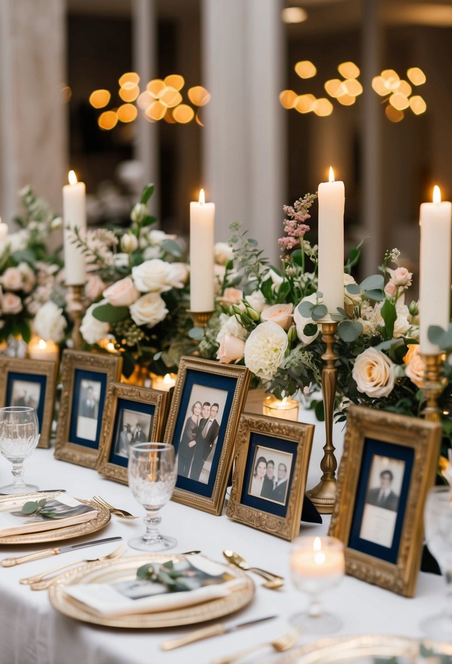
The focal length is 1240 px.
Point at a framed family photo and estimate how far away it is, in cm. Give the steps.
Pixel: (385, 496)
Edge pixels: (380, 585), (389, 414)
Size in the image = √((389 - 380)² + (585 - 414)²) = 171 px
Actual size ≈ 23.7 cm
Distance from the camera = focal length × actual size / size in the image = 1240 × 23.7 / 171 = 171.9 cm
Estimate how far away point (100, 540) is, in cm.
189.3
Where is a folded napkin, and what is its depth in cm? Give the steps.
Pixel: (157, 593)
Edge pixels: (67, 594), (240, 578)
Size in the image = √((240 - 67)² + (594 - 578)²) = 174 px
Actual size ≈ 23.3 cm
Distance from the camera = focal length × actual size / size in the image = 1240 × 23.3 / 174 = 166.0 cm
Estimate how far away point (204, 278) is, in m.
2.25
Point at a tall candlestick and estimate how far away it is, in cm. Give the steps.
Pixel: (435, 268)
Edge pixels: (431, 353), (437, 187)
Size in the image = √((437 - 431)² + (353 - 187)²) = 166 px
Actual size ≈ 23.1 cm
Distance from the camera = focal length × actual size / size in the image = 1240 × 23.1 / 166 = 172.6 cm
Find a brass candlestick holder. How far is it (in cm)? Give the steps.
Pixel: (329, 396)
Edge pixels: (325, 513), (331, 321)
Size in the image = √((331 - 325)² + (513 - 321)²) = 192 px
Actual size ≈ 31.1 cm
Distance from the camera = focal length × actual size / size in the image = 1240 × 31.1 / 192 = 200.9 cm
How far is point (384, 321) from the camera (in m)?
1.93
